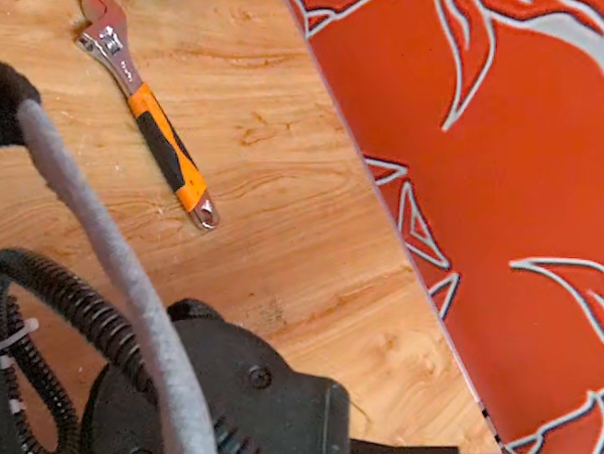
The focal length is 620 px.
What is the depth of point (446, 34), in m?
0.701
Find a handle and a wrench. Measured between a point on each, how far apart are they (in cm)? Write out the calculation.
Handle: at (166, 146), depth ≈ 48.9 cm
Wrench: at (104, 34), depth ≈ 49.3 cm
Gap in the image plane ≈ 9.8 cm
Depth gap = 49.3 - 48.9 = 0.4 cm
Distance = √(gap in the image plane² + depth gap²) = √(9.8² + 0.4²) = 9.8 cm
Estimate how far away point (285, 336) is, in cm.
52.2
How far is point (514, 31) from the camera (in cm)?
65.6
